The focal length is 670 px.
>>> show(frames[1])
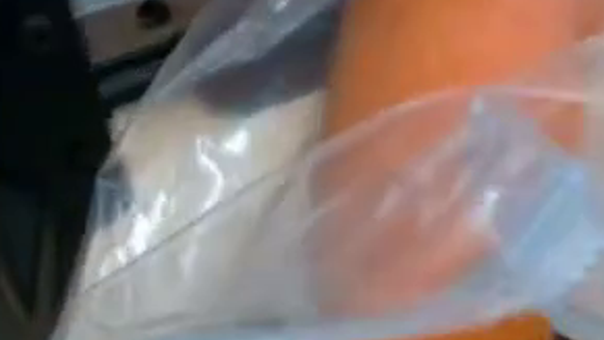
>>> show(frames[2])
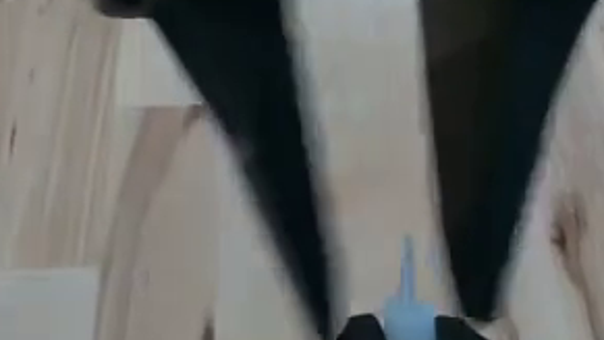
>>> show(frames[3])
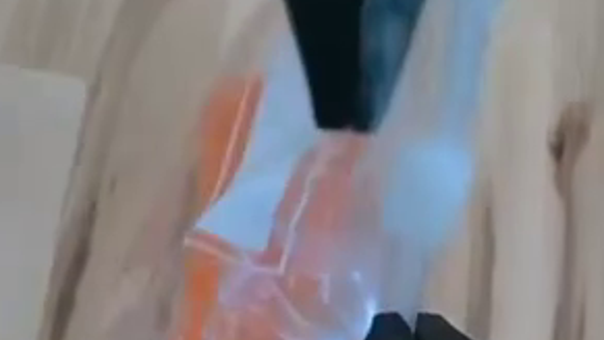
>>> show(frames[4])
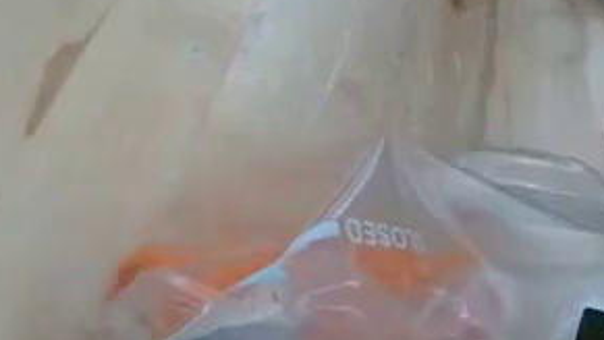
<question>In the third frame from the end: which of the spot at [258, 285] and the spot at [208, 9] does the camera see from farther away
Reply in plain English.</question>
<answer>Of the pair the spot at [258, 285] and the spot at [208, 9], the one farther out is the spot at [258, 285].</answer>
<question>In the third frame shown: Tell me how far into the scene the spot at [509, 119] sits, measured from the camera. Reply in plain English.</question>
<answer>The depth at the spot at [509, 119] is 27 cm.</answer>
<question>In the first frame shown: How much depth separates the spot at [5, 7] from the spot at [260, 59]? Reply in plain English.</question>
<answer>Along the optical axis, the spot at [260, 59] is offset behind the spot at [5, 7] by 6 cm.</answer>
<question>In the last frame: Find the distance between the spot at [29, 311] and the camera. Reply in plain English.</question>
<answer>The z-distance from the camera to the spot at [29, 311] is 17 cm.</answer>
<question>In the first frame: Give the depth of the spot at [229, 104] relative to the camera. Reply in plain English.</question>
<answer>Seen from the camera, the spot at [229, 104] lies at a depth of 14 cm.</answer>
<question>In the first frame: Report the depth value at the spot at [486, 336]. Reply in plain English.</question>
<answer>In camera coordinates, the spot at [486, 336] has a depth of 8 cm.</answer>
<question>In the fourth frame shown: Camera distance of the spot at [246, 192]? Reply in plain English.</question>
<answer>The range from the camera to the spot at [246, 192] is 23 cm.</answer>
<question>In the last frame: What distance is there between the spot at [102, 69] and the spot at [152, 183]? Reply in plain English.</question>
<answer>Straight-line distance, the spot at [102, 69] to the spot at [152, 183]: 4 cm.</answer>
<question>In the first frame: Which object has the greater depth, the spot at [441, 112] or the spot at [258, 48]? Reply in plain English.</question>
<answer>Given the spot at [441, 112] and the spot at [258, 48], the farther one from the lens is the spot at [258, 48].</answer>
